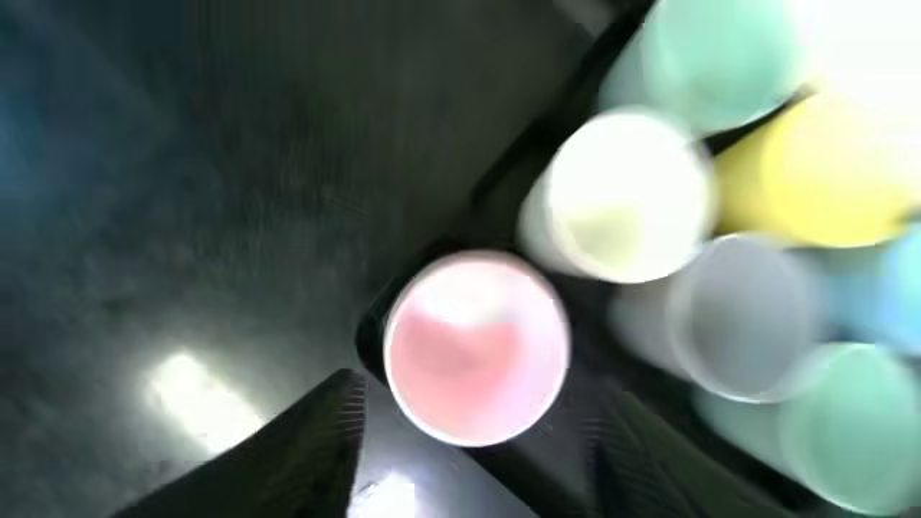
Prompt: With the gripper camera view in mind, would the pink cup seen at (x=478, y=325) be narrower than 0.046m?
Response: No.

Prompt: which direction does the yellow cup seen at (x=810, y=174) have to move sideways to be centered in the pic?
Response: Left.

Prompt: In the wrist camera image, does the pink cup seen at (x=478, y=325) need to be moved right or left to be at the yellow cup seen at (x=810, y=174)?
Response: Right.

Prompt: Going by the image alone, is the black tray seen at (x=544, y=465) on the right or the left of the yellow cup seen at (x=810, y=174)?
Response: Left.

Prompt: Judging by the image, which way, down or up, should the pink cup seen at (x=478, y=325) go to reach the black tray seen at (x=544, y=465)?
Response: Down.

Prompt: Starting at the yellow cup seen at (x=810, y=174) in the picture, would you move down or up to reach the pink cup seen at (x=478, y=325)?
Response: Down.

